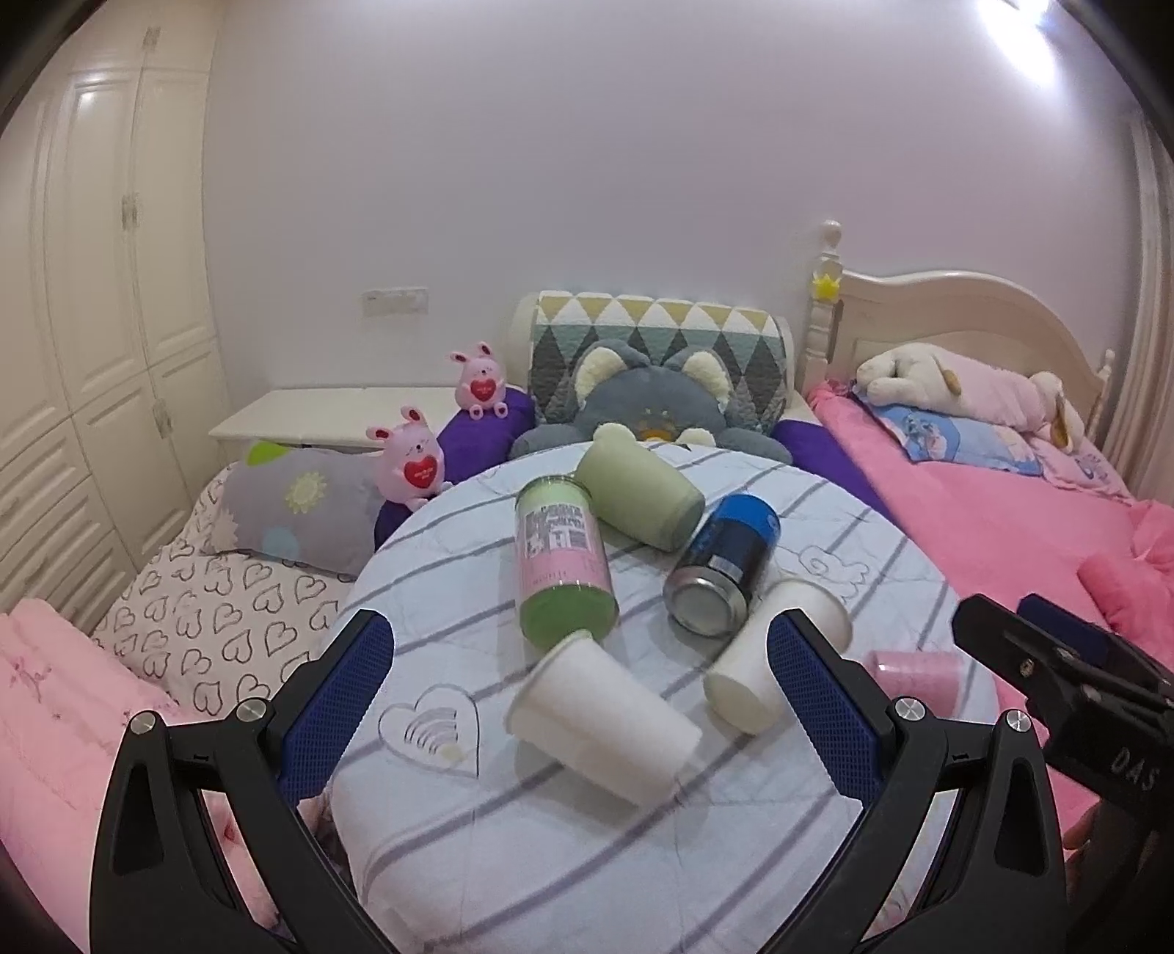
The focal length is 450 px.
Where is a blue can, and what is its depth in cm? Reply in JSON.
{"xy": [711, 584], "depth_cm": 28.6}
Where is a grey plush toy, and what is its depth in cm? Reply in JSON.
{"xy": [682, 402], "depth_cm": 99.0}
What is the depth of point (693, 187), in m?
1.02
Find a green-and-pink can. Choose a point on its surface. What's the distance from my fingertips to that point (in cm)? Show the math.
Where the fingertips would meet: pixel (574, 600), depth ≈ 13.1 cm
Green-and-pink can: pixel (564, 577), depth ≈ 27.4 cm
Ahead = object depth − fingertip depth = 27.4 − 13.1 = 14.3 cm
Right of the fingertips ≈ -0.7 cm
Down from the fingertips ≈ 2.4 cm
Distance = √(ahead² + right² + down²) = √(14.3² + (-0.7)² + 2.4²) = 14.5 cm
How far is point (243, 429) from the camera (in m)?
1.22
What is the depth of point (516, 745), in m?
0.23
